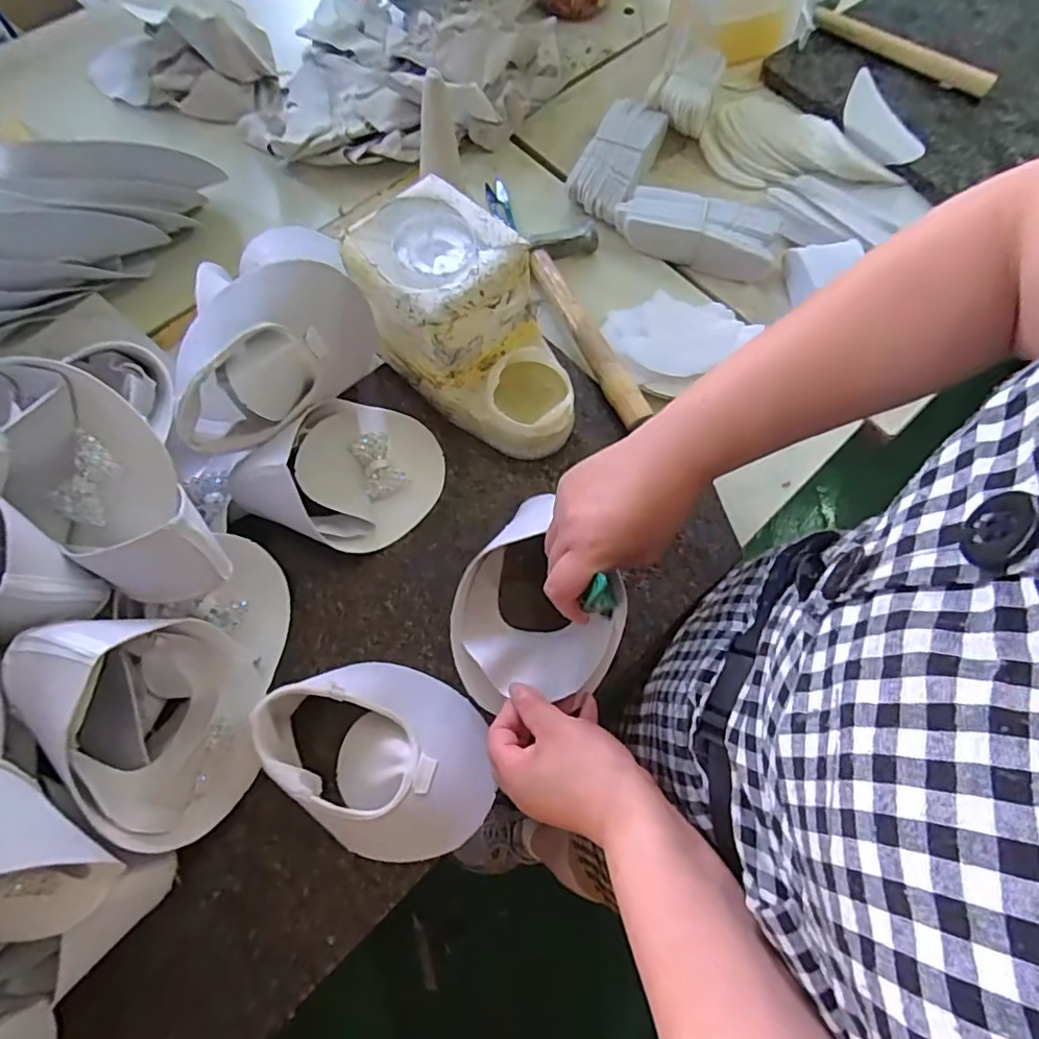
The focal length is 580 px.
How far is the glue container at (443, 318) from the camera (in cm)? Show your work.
Edges: (419, 178), (536, 459)
Physical size: about 25.1 cm
Apparent size = sqrt((536 - 419)^2 + (459 - 178)^2) = 304 px
Depth = focal length * physical size / apparent size = 580 * 25.1 / 304 = 47.9 cm
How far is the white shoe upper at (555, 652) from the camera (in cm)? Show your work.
Edges: (548, 493), (549, 701)
Physical size: about 15.4 cm
Apparent size = sqrt((549 - 548)^2 + (701 - 493)^2) = 208 px
Depth = focal length * physical size / apparent size = 580 * 15.4 / 208 = 42.9 cm
